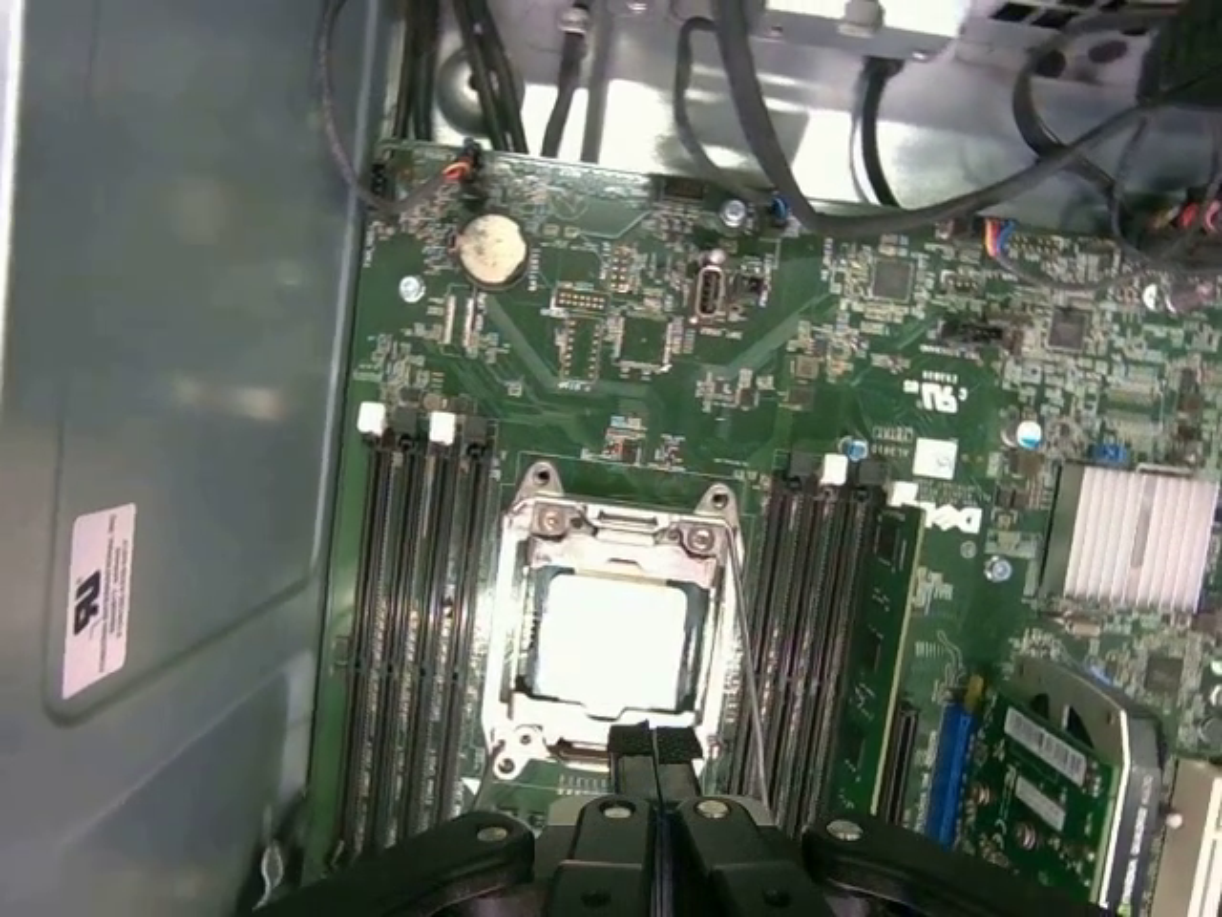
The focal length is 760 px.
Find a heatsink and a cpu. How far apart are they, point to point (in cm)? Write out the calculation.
Heatsink: at (1140, 535), depth ≈ 23.7 cm
Cpu: at (611, 642), depth ≈ 23.8 cm
Gap in the image plane ≈ 17.1 cm
Depth gap = 23.8 − 23.7 = 0.1 cm
Straight-line distance = √(gap in the image plane² + depth gap²) = √(17.1² + 0.1²) = 17.1 cm
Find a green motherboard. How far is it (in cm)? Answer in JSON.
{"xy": [860, 365], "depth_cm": 24.1}
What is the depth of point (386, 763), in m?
0.246
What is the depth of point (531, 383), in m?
0.239
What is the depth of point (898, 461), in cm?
24.4
